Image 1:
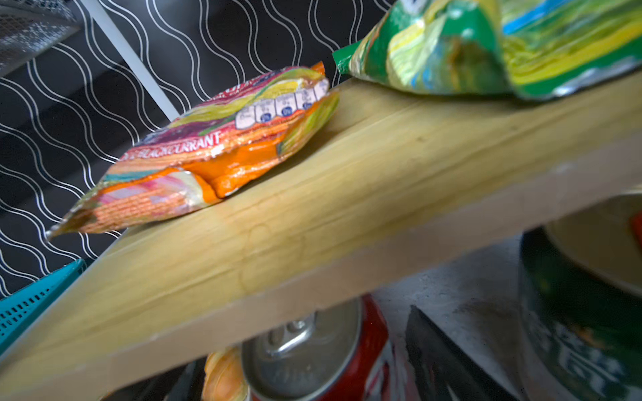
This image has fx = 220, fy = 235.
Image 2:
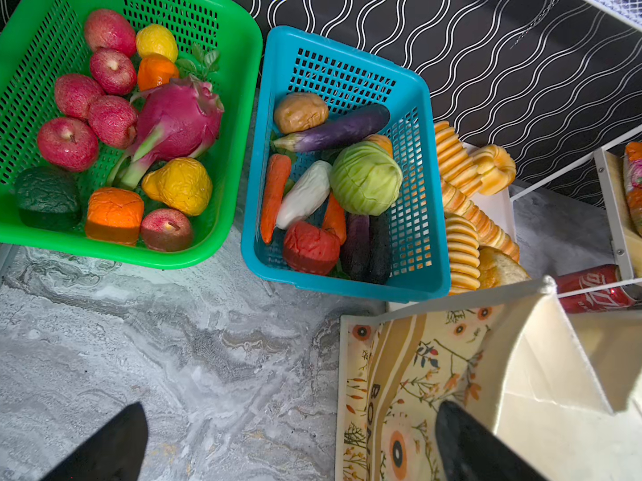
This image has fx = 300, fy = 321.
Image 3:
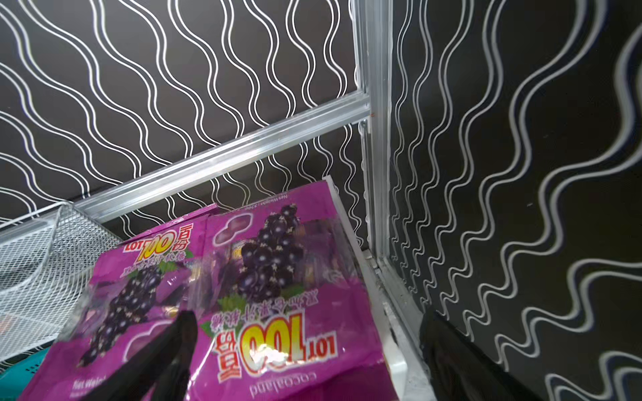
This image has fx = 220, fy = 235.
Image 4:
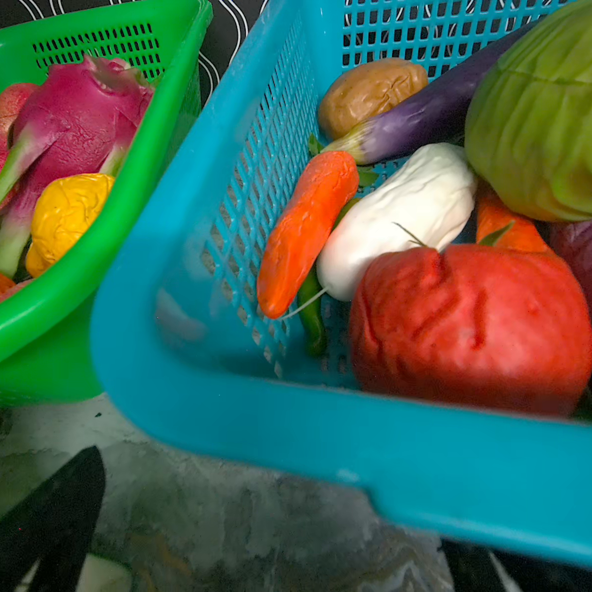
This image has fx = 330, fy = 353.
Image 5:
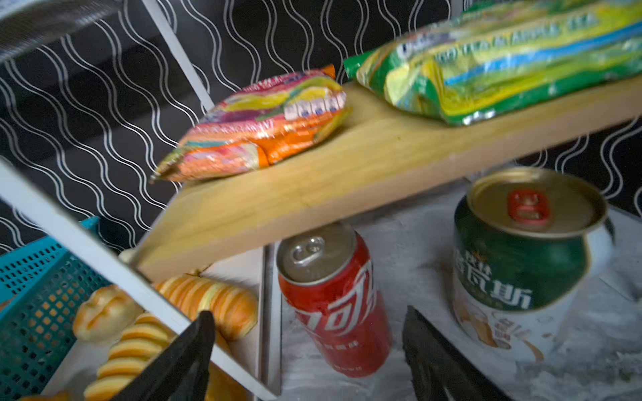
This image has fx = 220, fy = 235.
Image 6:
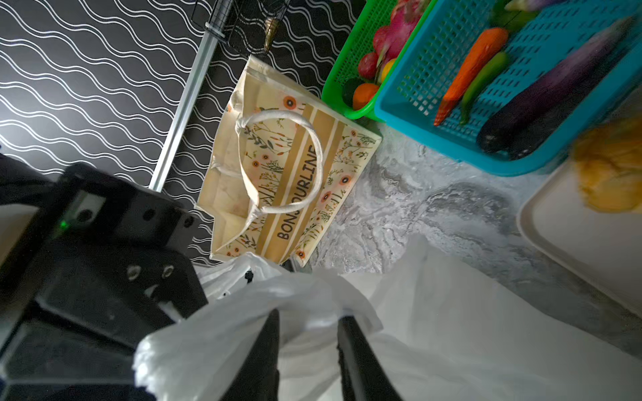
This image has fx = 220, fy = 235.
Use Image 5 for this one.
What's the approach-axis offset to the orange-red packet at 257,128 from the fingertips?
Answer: Ignoring sideways offset, the orange-red packet at 257,128 is ahead of the fingertips along the tool axis by 77 millimeters.
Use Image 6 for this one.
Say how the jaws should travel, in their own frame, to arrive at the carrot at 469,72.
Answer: To bring the fingertips to the carrot at 469,72, the gripper must move 255 millimeters to the right, 90 millimeters up and 331 millimeters forward.
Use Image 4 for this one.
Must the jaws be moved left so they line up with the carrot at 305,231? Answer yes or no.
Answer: No.
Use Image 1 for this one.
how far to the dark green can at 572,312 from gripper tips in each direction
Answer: Using the gripper's own axes, the move from the fingertips to the dark green can at 572,312 is 86 millimeters to the right, 23 millimeters up and 14 millimeters back.
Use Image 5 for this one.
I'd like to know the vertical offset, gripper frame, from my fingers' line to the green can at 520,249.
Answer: In the end effector frame, the vertical misalignment between the approach axis and the green can at 520,249 is 15 millimeters up.
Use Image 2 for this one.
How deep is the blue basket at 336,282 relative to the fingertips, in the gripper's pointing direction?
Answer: Measured along the approach axis, the fingertips are short of the blue basket at 336,282 by 222 millimeters.
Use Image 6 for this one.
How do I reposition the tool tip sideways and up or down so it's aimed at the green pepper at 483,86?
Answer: The planar move that aligns the end effector with the green pepper at 483,86 is 270 millimeters to the right and 72 millimeters up.
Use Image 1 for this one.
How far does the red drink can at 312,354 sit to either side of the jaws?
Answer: To be in line with the red drink can at 312,354, the fingertips should slide 2 millimeters to the right.
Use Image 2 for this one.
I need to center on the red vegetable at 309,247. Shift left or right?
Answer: Compared with the jaws, the red vegetable at 309,247 is off to the right.
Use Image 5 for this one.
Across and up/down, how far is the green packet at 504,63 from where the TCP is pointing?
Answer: Depth aside, aligning with the green packet at 504,63 needs a move of 84 millimeters to the right and 91 millimeters up.
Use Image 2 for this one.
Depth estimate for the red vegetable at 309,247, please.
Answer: The distance between the lens and the red vegetable at 309,247 is 374 millimeters.
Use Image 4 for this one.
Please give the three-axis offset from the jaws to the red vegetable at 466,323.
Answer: Your fingertips get to the red vegetable at 466,323 if you move the hand 59 millimeters to the right, 33 millimeters up and 18 millimeters forward.
